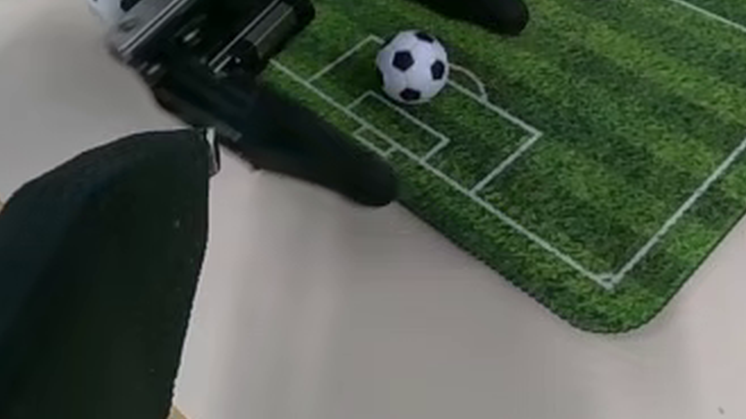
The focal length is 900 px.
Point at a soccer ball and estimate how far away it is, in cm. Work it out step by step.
Position in the image: (416, 60)
Edge pixels: (404, 31), (421, 99)
Size in the image = √((421 − 404)² + (99 − 31)²) = 70 px
Actual size ≈ 2.2 cm
Depth = focal length × actual size ÷ size in the image = 900 × 2.2 ÷ 70 = 28.3 cm
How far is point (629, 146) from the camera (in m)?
0.261
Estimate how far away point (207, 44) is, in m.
0.272
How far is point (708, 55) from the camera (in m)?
0.285
